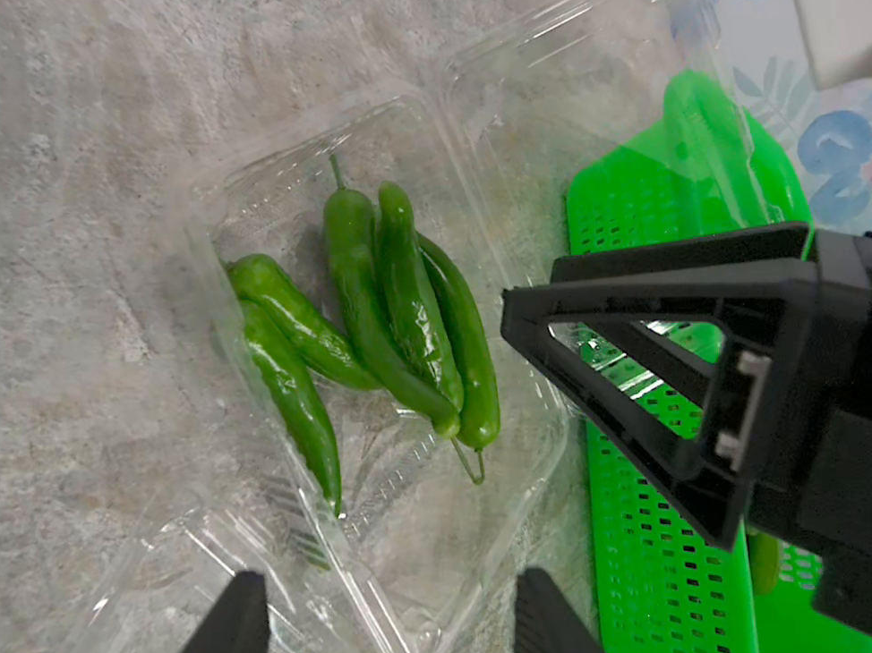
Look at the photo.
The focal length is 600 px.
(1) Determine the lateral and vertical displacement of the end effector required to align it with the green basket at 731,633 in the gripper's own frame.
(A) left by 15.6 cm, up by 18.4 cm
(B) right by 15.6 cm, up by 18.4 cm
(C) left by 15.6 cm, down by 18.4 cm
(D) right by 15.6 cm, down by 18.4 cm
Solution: (D) right by 15.6 cm, down by 18.4 cm
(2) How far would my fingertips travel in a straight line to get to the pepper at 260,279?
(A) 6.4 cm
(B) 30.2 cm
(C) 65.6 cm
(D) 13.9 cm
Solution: (D) 13.9 cm
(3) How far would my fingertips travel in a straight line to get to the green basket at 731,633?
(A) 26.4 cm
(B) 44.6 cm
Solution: (A) 26.4 cm
